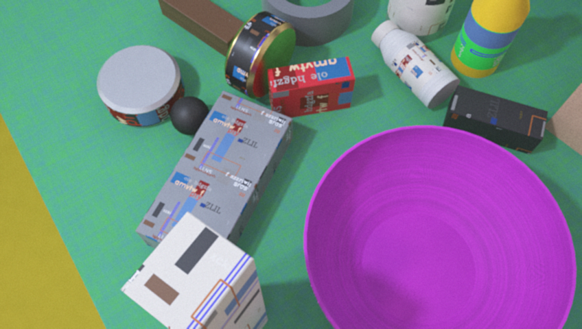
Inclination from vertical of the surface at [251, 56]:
53 degrees
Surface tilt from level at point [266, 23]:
14 degrees
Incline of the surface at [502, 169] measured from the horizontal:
72 degrees
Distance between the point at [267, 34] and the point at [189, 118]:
0.11 m
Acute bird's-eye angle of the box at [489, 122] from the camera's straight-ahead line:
70 degrees
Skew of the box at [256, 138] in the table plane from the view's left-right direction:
65 degrees
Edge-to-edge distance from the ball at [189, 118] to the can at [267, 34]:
0.03 m
